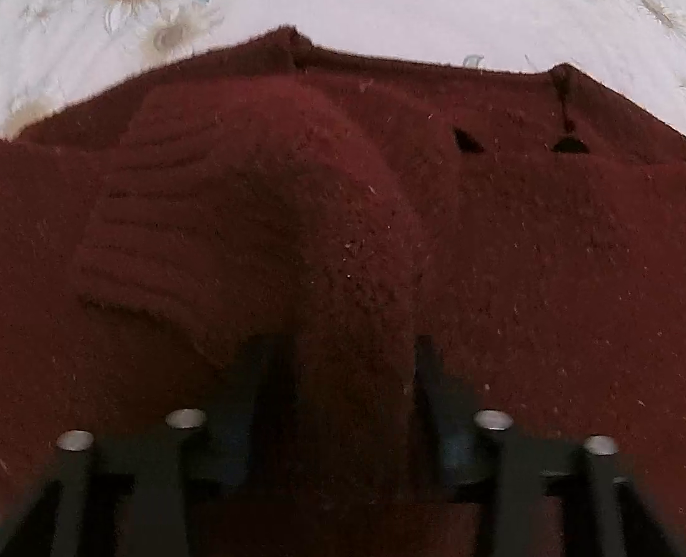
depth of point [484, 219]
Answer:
157 millimetres.
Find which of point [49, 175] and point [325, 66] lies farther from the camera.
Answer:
Point [325, 66].
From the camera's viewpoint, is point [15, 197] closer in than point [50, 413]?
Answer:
No.
